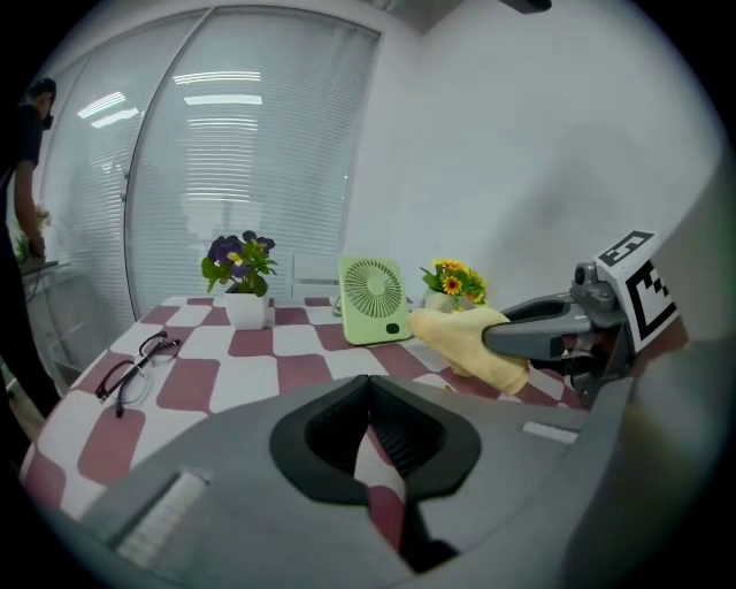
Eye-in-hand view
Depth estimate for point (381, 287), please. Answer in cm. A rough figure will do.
The depth is 31 centimeters.
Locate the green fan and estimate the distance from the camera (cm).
(373, 300), 30 centimeters
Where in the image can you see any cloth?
(472, 339)
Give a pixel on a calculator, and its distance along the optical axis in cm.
No calculator in view, so I can't say.
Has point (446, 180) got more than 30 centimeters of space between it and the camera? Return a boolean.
True
